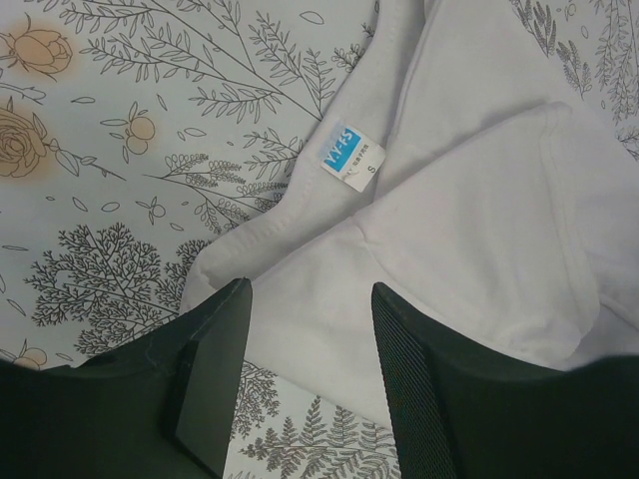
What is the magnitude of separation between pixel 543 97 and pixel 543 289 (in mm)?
127

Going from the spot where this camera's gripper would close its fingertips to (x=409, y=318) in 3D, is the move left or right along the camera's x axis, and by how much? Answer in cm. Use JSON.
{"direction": "right", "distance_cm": 2.7}

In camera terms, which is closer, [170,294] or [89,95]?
[89,95]

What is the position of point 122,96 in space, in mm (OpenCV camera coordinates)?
(-80, -62, 164)

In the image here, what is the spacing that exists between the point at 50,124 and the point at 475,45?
0.209 m

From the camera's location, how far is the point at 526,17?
8.44 inches

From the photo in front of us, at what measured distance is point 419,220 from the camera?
0.220 meters

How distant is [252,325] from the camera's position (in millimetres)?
201

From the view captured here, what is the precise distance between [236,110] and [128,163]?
0.174 ft

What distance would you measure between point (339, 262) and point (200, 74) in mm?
112

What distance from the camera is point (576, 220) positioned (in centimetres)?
26.2

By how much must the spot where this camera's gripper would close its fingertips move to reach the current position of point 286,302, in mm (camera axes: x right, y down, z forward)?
(-12, 13, 53)

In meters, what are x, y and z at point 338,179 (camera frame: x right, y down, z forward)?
(0.014, -0.033, 0.201)

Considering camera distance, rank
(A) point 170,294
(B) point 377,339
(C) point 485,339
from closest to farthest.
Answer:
(B) point 377,339, (A) point 170,294, (C) point 485,339

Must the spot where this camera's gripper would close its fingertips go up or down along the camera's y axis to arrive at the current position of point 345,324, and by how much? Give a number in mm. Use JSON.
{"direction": "down", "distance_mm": 28}

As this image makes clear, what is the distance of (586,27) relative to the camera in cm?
22.8

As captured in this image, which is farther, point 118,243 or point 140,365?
point 118,243

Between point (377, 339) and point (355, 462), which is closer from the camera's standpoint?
point (377, 339)

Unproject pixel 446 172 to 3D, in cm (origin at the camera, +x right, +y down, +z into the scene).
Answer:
(7.5, -3.9, 21.7)

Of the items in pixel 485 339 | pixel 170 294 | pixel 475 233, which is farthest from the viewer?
pixel 485 339

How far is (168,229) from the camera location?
7.16 inches

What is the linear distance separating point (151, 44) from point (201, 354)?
0.454ft

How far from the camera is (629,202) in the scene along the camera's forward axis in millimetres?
274

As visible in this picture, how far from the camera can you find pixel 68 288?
0.174 metres

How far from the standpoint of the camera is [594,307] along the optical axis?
0.290 metres

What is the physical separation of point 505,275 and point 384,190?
10.9cm

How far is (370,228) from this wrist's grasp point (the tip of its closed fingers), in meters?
0.072
